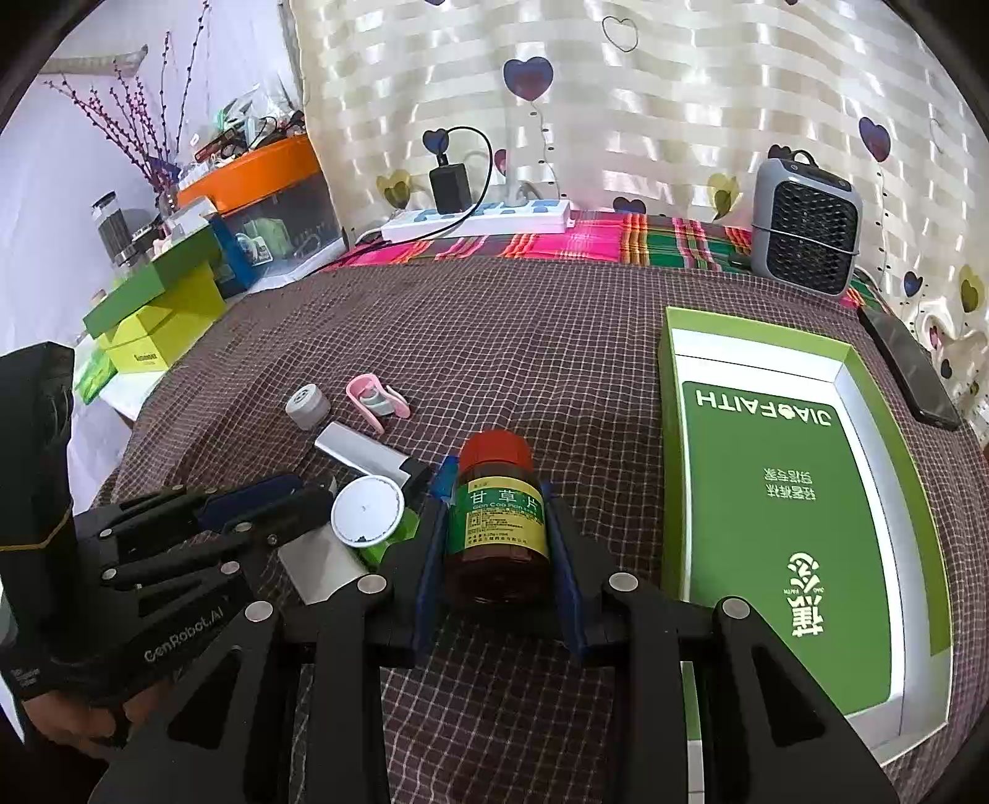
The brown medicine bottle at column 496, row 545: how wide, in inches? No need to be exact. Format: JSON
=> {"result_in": 1}
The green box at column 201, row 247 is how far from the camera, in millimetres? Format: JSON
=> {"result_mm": 376}
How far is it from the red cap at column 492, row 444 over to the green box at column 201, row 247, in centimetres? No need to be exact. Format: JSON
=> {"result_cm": 53}
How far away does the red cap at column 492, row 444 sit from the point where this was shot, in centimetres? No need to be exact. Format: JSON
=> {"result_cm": 13}
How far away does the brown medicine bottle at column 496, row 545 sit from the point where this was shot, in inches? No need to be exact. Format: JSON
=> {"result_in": 4}
